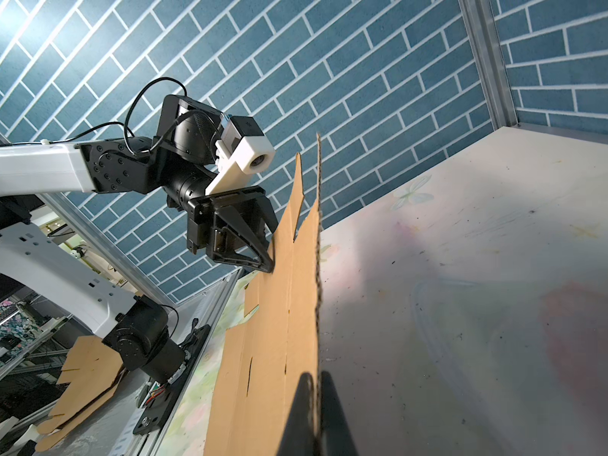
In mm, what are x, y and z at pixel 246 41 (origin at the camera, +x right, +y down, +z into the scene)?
(-115, -352, 540)

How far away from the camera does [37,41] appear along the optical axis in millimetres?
562

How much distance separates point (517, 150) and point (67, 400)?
1.130 m

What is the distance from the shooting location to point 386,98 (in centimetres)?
56.4

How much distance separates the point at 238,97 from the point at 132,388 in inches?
25.39

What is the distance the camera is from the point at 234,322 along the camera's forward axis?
53.6 cm

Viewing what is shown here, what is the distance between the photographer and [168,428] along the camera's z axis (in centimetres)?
39.6

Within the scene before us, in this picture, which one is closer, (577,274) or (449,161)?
(577,274)

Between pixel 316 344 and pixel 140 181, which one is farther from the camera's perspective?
pixel 140 181

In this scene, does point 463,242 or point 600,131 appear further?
point 600,131

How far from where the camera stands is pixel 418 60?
533mm

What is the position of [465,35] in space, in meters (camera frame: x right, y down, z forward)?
(0.319, -0.356, 0.511)

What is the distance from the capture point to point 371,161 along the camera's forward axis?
2.027ft

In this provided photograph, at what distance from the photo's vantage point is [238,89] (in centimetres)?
57.5

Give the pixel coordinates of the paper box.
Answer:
(269, 335)

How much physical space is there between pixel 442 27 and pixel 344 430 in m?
0.663

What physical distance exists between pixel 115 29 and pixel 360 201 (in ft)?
2.038

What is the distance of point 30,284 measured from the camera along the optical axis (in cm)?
38.2
